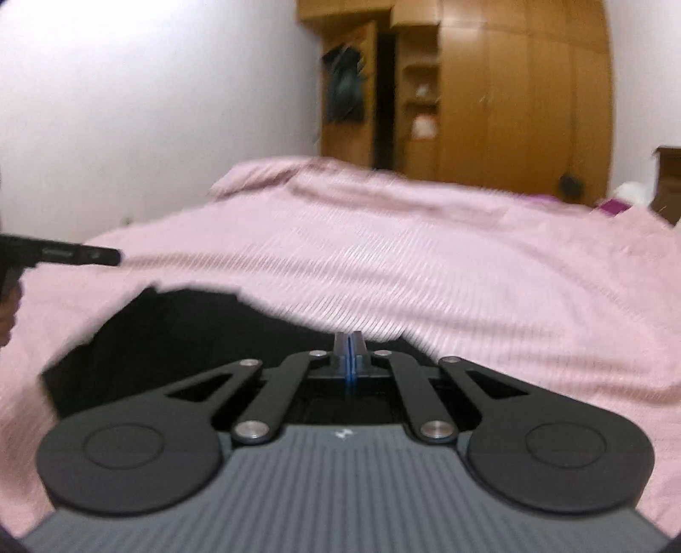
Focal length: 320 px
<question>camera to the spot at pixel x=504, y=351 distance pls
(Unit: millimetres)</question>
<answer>Close to 347 millimetres.</answer>
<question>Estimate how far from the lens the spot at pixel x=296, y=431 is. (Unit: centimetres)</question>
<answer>The camera is 5.7 centimetres from the spot at pixel x=296, y=431.</answer>
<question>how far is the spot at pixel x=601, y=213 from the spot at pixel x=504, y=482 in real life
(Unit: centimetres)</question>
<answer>~157.3 centimetres</answer>
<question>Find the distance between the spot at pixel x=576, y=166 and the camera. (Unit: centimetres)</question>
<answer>The camera is 228.7 centimetres from the spot at pixel x=576, y=166.</answer>
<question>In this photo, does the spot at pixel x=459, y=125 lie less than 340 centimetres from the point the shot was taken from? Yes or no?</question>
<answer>Yes.</answer>
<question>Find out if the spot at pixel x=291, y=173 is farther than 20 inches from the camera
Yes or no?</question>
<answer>Yes.</answer>
